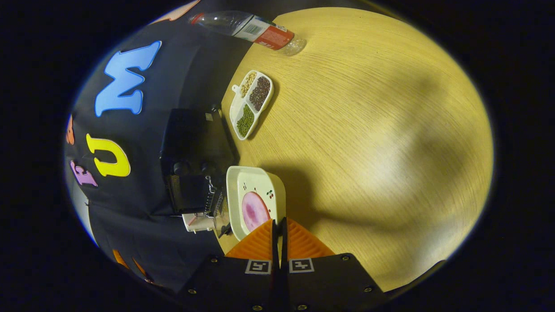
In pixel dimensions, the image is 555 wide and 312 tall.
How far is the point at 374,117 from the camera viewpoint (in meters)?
0.112

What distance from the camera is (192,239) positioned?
29.34 inches

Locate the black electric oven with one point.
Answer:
[192,162]

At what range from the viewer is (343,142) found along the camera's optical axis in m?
0.142

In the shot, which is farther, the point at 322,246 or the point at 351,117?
the point at 351,117

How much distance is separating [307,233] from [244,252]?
56 mm

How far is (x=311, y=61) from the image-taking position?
168 millimetres

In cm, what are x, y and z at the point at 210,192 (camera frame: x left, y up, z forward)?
(18.8, -11.3, 35.8)

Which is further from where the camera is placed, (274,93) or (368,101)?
(274,93)

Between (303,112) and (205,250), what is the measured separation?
1318mm

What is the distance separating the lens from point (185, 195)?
38.0cm

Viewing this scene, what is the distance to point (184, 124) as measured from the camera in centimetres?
31.6

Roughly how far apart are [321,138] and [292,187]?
0.291 feet

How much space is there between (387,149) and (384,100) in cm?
5.4

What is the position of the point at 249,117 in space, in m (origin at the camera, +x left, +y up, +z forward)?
(0.058, 0.090, 0.283)

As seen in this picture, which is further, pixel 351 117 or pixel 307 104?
pixel 307 104

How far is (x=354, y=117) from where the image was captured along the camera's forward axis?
0.426ft

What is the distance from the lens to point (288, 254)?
7.5 centimetres
